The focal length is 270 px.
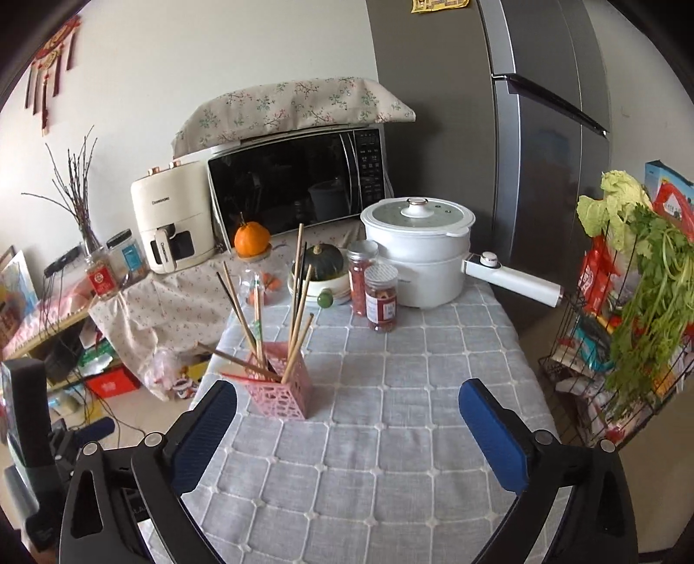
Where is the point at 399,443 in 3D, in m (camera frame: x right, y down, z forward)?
(0.067, 0.183, 0.318)

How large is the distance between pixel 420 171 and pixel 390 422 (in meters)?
0.743

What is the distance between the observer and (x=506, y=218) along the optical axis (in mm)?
530

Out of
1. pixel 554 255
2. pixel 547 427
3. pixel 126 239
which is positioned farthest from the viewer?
pixel 554 255

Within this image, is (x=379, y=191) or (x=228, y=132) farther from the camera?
(x=379, y=191)

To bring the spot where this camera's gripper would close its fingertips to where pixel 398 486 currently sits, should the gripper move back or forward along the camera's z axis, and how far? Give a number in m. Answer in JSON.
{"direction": "forward", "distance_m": 0.138}

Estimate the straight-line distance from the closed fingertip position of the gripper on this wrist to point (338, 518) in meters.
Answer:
0.240

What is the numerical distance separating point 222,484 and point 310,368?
24.1 centimetres

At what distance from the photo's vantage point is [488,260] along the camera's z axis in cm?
44.0

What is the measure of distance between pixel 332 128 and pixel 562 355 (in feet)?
2.409

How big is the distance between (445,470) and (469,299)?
0.369 m

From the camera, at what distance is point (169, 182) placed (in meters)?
0.510

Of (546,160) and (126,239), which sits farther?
(126,239)

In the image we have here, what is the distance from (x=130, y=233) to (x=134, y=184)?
157 mm

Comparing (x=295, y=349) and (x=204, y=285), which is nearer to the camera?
(x=295, y=349)

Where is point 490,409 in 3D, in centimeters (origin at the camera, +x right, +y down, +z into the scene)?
(5.1, 3.7, 8.1)

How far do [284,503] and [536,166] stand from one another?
2.615ft

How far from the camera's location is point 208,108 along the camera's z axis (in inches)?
15.73

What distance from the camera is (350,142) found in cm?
57.4

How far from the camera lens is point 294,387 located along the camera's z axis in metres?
0.325

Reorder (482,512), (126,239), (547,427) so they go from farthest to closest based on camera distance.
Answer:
(126,239) → (547,427) → (482,512)

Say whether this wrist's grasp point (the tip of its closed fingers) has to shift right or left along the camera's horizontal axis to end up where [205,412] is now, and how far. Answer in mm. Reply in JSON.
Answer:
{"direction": "left", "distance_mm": 53}

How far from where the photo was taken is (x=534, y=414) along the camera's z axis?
0.986 feet

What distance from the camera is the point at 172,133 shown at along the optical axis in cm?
61.4

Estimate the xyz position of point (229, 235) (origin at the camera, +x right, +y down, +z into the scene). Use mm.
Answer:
(-295, -173, 596)

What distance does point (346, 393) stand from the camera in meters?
0.395

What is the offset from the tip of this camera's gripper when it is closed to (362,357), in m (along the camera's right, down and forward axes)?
(0.022, 0.052, 0.322)
